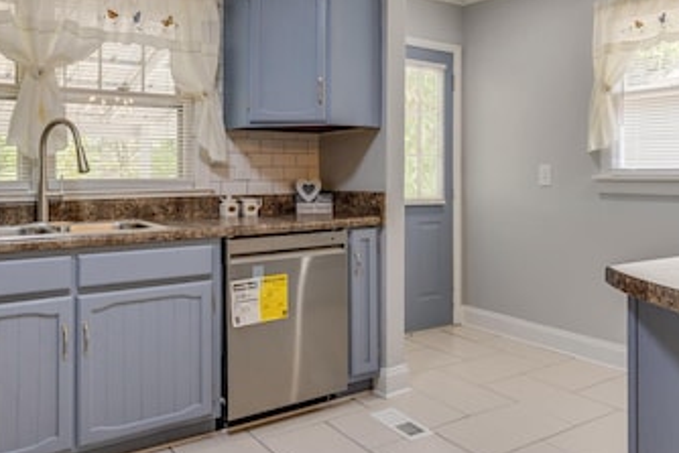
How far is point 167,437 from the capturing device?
260 centimetres

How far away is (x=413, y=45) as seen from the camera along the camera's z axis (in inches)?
161

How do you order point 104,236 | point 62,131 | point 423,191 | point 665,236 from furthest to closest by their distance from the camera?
point 423,191, point 665,236, point 62,131, point 104,236

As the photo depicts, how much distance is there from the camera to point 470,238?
14.4 feet

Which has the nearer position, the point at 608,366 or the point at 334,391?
the point at 334,391

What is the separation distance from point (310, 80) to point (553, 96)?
5.73 feet

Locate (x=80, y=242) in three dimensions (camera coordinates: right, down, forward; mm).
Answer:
(-988, 54, 2228)

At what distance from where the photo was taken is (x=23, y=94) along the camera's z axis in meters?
2.56

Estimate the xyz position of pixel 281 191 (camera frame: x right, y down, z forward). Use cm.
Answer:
(-34, -21, 341)

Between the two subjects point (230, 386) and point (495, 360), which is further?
point (495, 360)

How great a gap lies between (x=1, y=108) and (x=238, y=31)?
1.19 metres

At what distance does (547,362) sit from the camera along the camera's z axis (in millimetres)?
3621

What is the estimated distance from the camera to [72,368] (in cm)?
229

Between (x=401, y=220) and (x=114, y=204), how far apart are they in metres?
1.47

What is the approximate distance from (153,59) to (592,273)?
9.26ft

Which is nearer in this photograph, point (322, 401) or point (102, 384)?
point (102, 384)

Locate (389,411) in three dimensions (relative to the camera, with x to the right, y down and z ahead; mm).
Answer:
(239, 880, 2943)

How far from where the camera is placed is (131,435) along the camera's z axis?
8.03 ft

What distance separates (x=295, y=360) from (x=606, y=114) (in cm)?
226

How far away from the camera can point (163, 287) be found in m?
2.46

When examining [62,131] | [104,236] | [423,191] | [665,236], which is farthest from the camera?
[423,191]

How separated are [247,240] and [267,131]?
0.90m

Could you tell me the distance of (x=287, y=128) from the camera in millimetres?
3222
